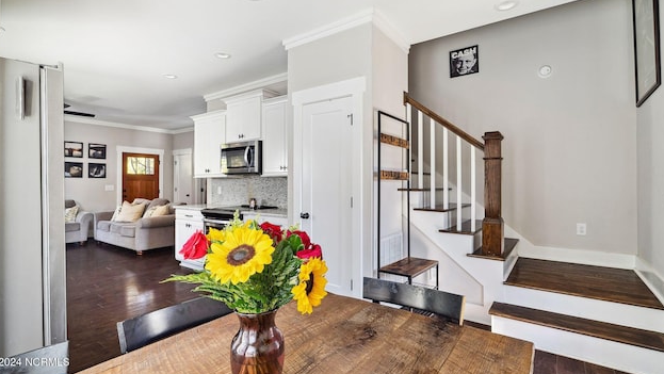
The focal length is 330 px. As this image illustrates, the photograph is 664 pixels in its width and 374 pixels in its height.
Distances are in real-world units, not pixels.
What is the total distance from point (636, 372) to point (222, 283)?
8.91 feet

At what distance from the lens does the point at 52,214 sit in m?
1.90

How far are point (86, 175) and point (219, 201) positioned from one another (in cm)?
395

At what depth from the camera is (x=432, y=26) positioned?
3.10 metres

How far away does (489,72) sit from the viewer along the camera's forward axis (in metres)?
3.78

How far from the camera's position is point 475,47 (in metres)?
3.86

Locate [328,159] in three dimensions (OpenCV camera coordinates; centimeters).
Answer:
(-3, -25, 305)

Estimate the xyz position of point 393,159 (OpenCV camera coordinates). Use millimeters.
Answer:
(594, -266, 3197)

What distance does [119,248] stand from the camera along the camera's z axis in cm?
636

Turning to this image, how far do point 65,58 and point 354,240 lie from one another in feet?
12.9

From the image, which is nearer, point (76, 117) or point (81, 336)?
point (81, 336)

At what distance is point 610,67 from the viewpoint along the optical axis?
10.3 ft

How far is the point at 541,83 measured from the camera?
3.48 metres

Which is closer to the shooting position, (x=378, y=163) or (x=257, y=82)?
(x=378, y=163)

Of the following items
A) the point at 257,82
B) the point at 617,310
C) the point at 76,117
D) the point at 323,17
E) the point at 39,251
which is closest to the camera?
the point at 39,251

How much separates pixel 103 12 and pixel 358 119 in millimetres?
2356

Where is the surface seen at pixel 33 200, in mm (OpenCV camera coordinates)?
(-1669, 78, 1841)

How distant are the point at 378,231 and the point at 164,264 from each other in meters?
3.86

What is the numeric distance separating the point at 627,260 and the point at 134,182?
9.16 meters

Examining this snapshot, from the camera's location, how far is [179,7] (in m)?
2.73

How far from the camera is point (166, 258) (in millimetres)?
5557

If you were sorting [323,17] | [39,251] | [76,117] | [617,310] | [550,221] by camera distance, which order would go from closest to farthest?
1. [39,251]
2. [617,310]
3. [323,17]
4. [550,221]
5. [76,117]

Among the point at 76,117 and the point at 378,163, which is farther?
the point at 76,117
